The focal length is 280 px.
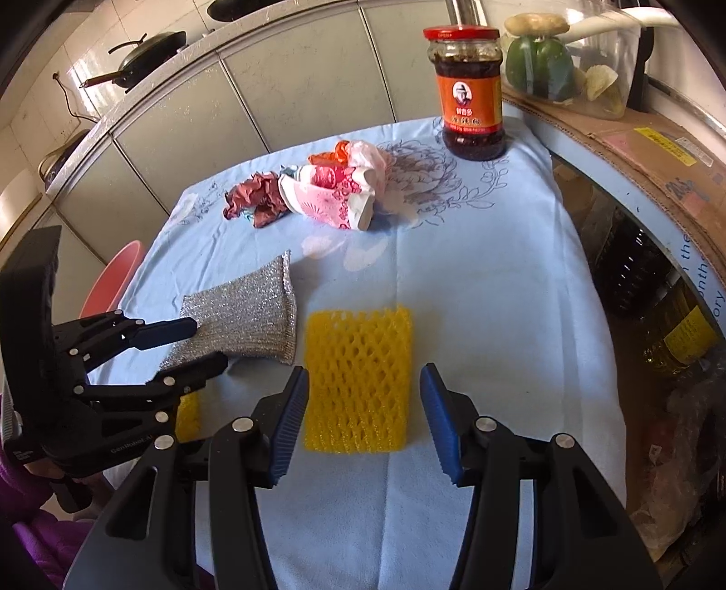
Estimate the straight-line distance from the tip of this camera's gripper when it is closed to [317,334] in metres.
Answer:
0.040

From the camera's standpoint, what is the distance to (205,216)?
0.323 metres

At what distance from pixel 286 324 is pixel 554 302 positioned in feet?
0.558

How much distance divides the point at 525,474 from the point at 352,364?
9.7 cm

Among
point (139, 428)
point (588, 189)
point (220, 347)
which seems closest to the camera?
point (139, 428)

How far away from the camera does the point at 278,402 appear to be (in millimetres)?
90

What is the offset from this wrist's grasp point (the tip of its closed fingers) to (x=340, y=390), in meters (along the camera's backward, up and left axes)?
(-0.005, -0.009, 0.013)

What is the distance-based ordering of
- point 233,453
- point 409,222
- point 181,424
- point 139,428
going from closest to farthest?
point 233,453 < point 139,428 < point 181,424 < point 409,222

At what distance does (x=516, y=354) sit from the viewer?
13.1cm

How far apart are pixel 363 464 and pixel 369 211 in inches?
6.69

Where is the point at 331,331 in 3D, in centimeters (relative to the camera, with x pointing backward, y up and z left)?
(-15.2, -1.8, 1.7)

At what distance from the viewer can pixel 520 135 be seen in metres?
0.230

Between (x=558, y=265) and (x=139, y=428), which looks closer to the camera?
(x=139, y=428)

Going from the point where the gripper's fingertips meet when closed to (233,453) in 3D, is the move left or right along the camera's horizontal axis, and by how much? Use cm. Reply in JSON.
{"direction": "left", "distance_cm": 3.7}

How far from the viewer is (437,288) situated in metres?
0.170

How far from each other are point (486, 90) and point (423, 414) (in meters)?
0.247

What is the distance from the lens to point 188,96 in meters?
0.488

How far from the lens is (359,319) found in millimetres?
151

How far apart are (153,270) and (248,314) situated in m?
0.226

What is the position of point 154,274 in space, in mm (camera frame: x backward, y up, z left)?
(-291, 33, 274)

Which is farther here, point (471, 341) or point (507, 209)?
point (507, 209)

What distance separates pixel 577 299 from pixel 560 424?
0.241 ft

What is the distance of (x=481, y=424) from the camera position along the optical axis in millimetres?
74

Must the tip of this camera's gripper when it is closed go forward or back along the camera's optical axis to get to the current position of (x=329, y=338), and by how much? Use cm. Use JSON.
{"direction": "forward", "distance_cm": 2.1}

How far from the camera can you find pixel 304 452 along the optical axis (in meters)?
0.133

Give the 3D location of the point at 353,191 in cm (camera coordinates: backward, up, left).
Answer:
(-20.8, 8.4, 0.8)

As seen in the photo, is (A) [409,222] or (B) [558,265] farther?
(A) [409,222]
